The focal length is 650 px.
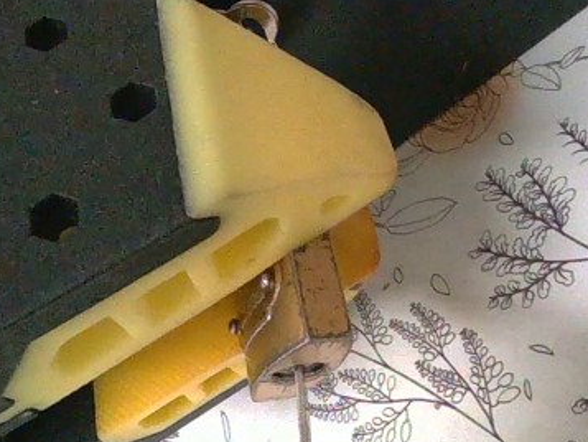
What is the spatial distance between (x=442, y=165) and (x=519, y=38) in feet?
0.113

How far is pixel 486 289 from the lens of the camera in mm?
136

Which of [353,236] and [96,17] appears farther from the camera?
[353,236]

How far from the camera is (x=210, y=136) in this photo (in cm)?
7.6

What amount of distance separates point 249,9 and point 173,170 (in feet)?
0.227

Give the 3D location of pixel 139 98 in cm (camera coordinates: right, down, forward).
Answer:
(-2.0, -1.6, 8.2)

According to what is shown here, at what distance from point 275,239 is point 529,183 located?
74mm

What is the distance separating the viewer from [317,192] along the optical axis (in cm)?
8.5

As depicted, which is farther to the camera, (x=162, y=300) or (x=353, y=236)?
(x=353, y=236)

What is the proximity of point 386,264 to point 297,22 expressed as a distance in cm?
6.2

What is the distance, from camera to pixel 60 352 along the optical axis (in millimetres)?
82

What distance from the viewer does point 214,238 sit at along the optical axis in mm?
78

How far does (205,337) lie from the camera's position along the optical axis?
4.56 inches

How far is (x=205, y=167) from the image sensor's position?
75 mm

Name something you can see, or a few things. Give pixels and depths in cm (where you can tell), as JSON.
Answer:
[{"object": "thin silver key", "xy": [303, 424]}, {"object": "small brass padlock", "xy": [307, 317], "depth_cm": 9.4}]

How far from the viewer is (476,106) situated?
0.159 m

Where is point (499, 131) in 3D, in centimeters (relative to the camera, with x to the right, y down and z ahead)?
(4.8, -2.1, 15.1)

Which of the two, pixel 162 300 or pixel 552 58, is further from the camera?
pixel 552 58
